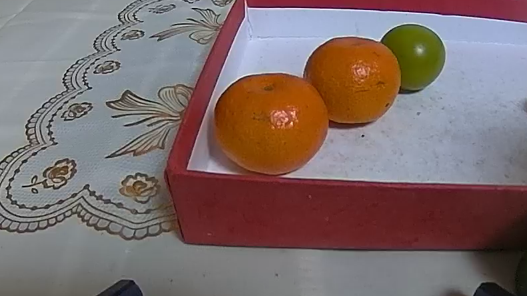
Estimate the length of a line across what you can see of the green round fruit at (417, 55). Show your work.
Physical size ≈ 3.3 cm
Edges: (404, 24), (429, 84)
Size in the image = √((429 − 404)² + (84 − 24)²) = 65 px
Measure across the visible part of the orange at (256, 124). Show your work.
Physical size ≈ 4.5 cm
Edges: (214, 124), (328, 124)
Size in the image = 328 − 214 = 114 px
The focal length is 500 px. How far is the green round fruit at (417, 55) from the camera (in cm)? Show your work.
Distance = focal length × physical size / size in the image = 500 × 3.3 / 65 = 25.4 cm
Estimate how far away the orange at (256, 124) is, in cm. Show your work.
Distance = focal length × physical size / size in the image = 500 × 4.5 / 114 = 19.7 cm
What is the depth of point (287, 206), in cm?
15.9
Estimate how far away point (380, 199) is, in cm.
15.4
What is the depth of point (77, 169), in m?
0.209
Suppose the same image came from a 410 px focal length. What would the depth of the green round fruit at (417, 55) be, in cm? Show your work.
Distance = focal length × physical size / size in the image = 410 × 3.3 / 65 = 20.8 cm
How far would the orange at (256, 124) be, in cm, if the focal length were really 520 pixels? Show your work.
Distance = focal length × physical size / size in the image = 520 × 4.5 / 114 = 20.5 cm
